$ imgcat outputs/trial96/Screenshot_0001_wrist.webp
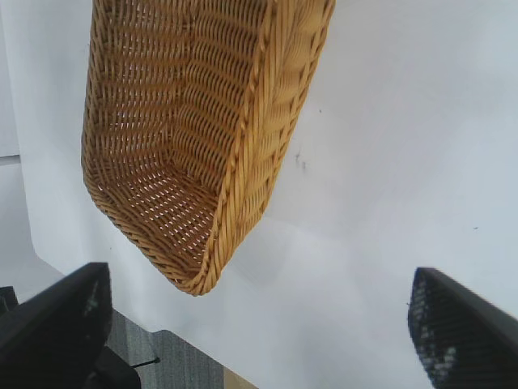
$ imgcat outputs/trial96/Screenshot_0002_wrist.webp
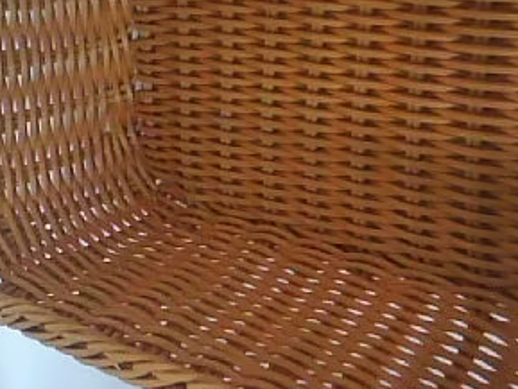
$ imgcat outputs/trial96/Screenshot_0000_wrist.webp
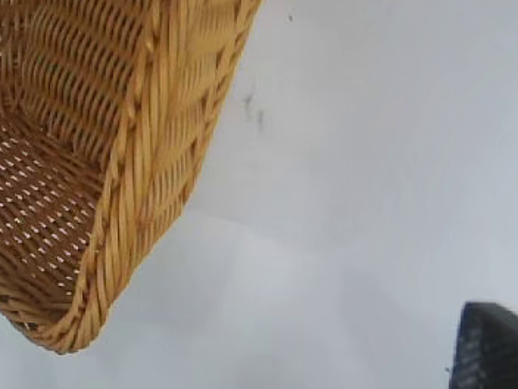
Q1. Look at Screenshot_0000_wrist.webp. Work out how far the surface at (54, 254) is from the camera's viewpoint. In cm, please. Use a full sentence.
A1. The estimated depth of the surface at (54, 254) from the camera is 33 cm.

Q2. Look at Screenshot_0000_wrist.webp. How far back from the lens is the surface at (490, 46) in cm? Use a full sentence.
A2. The surface at (490, 46) is at a depth of 26 cm.

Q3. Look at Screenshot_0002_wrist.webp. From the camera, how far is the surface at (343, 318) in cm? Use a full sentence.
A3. Measured from the camera, the surface at (343, 318) is 30 cm away.

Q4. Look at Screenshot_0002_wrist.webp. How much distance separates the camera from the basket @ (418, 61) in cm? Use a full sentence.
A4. The camera sees the basket @ (418, 61) at a depth of 30 cm.

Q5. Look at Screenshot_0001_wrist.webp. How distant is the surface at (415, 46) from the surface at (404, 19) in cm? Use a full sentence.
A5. The surface at (404, 19) and the surface at (415, 46) sit about 2 cm from each other.

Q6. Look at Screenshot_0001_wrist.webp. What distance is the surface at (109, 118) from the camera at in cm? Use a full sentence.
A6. From the lens, the surface at (109, 118) is about 35 cm away.

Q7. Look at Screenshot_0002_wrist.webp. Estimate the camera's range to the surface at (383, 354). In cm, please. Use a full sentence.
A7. The surface at (383, 354) sits 28 cm from the camera.

